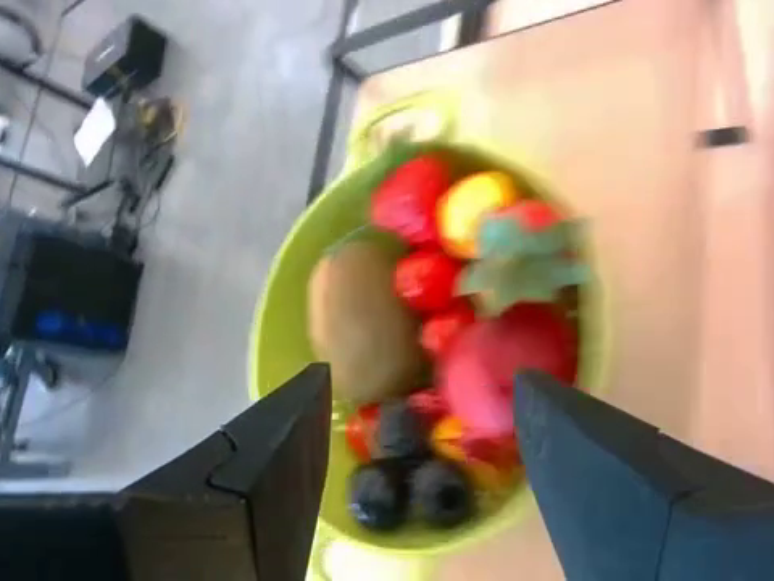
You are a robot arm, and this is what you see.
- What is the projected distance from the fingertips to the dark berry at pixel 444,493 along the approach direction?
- Roughly 41 mm.
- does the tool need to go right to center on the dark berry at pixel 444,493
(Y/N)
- Y.
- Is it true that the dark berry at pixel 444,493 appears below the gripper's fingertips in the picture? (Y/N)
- Y.
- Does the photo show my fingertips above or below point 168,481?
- Above.
